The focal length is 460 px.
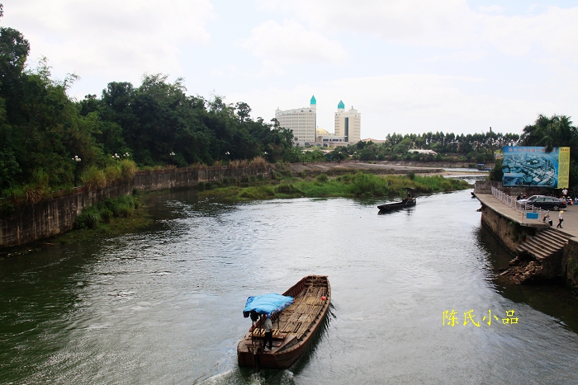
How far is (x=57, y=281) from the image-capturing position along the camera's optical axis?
81.8 feet

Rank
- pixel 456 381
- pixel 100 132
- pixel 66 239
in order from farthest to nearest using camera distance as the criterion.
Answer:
pixel 100 132 > pixel 66 239 > pixel 456 381

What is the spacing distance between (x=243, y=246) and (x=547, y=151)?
2781 cm

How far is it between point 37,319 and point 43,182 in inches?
622

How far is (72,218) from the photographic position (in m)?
37.1

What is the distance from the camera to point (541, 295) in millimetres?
22719

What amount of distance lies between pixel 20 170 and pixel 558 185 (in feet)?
141

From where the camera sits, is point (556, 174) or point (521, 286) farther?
point (556, 174)

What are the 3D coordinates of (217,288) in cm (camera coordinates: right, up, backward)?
(-377, -510, -2445)

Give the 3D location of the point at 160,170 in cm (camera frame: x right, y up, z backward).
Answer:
(-1985, 345, -7162)

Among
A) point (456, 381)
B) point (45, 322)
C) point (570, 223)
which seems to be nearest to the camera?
point (456, 381)

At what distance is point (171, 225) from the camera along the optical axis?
42281mm

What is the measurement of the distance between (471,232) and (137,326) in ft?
102

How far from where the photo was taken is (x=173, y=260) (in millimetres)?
29797

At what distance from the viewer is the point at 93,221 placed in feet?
125

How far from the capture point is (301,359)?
1669 centimetres

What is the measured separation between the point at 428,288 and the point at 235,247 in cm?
1454

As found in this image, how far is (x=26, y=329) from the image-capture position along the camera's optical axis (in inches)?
749

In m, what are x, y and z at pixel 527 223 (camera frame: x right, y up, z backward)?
(14.08, -1.85, -27.38)

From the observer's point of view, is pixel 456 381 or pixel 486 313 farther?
pixel 486 313

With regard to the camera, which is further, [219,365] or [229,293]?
[229,293]

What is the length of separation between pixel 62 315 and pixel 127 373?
655cm

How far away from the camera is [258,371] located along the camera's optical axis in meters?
15.4
